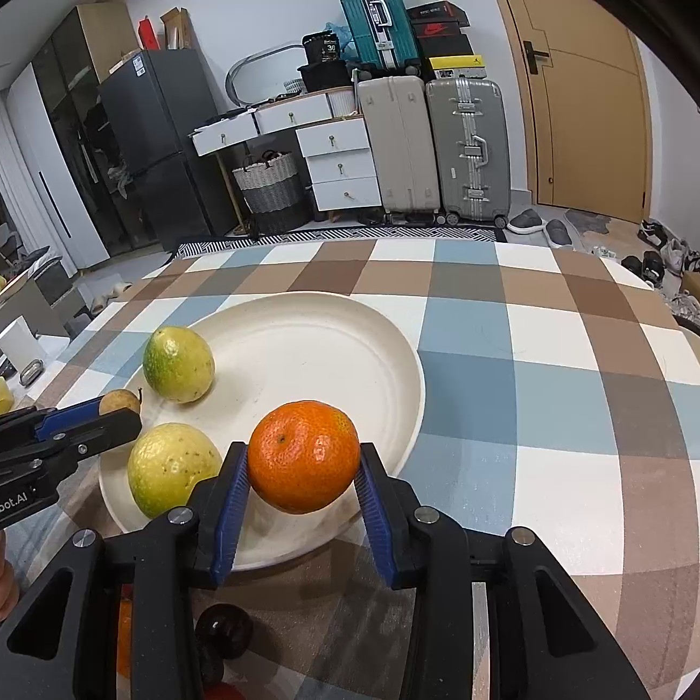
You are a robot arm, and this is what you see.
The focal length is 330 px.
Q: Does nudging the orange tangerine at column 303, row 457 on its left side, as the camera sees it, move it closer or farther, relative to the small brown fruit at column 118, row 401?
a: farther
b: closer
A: a
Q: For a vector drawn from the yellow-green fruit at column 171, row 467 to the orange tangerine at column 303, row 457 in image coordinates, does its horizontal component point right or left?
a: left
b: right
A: b
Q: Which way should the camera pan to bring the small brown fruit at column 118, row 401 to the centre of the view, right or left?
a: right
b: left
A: b
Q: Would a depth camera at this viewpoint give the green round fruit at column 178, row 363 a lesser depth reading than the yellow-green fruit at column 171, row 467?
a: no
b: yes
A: a
